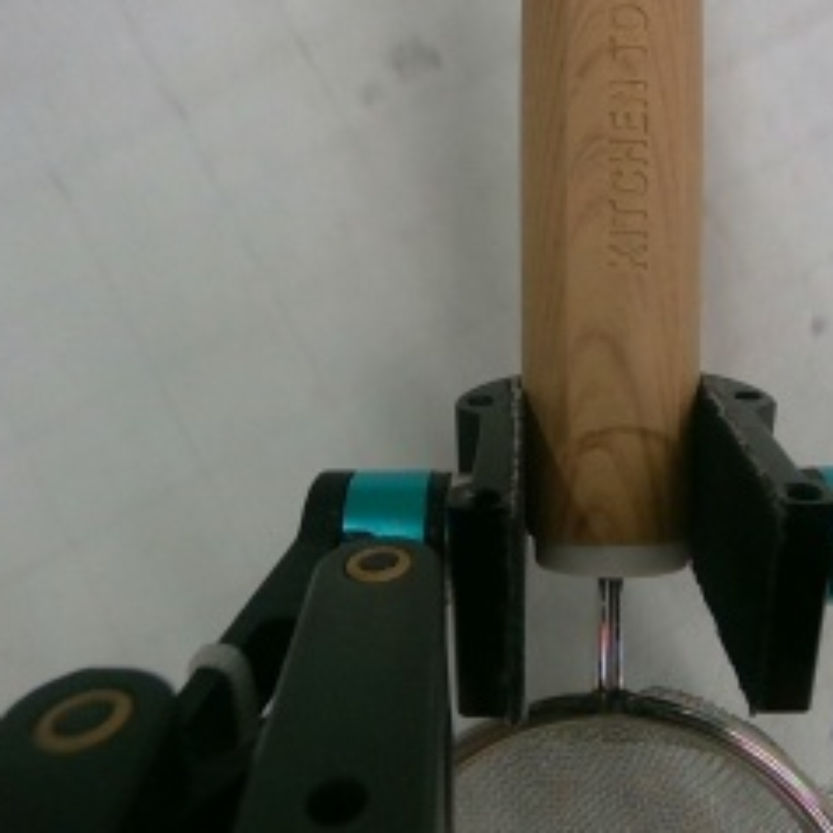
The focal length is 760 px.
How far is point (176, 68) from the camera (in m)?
0.133
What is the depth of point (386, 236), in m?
0.130
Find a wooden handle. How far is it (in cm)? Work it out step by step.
Position in the image: (614, 43)
Endpoints: (523, 285), (698, 285)
Size in pixels = 698 - 523 = 175 px
True size ≈ 2.2 cm
Distance from the camera = focal length * true size / size in pixels = 760 * 2.2 / 175 = 9.6 cm
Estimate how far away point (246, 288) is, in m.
0.129
